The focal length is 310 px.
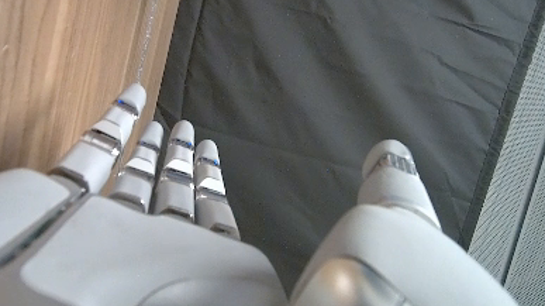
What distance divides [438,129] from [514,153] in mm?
861

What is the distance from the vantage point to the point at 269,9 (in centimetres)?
69.7

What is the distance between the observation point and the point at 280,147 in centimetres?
74.4

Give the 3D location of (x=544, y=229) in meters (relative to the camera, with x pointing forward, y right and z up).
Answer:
(1.455, 1.027, -0.267)

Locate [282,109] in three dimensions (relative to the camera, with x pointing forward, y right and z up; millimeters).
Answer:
(733, 16, 94)

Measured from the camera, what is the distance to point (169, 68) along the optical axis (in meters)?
0.65

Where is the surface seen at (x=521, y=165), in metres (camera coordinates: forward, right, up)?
(1.499, 0.988, -0.042)

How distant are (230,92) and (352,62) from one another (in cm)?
29.0

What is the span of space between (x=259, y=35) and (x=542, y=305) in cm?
144.4

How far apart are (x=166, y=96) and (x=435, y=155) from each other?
2.142 ft

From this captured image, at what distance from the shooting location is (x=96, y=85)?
9.57 inches

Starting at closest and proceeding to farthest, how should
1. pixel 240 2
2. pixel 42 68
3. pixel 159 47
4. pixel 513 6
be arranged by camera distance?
pixel 42 68, pixel 159 47, pixel 240 2, pixel 513 6

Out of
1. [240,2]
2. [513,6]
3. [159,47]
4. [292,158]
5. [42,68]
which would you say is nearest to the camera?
[42,68]

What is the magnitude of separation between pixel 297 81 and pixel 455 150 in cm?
42.0

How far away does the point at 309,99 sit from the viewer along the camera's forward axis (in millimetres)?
746

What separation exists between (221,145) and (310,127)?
210mm

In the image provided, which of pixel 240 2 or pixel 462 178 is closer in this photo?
pixel 240 2

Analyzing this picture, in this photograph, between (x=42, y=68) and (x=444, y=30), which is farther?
(x=444, y=30)

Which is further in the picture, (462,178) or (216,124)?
(462,178)

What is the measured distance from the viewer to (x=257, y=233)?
762 millimetres

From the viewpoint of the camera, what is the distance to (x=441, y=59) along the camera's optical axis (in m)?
0.81

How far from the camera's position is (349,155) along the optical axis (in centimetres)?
78.9

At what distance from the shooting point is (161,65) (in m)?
0.58
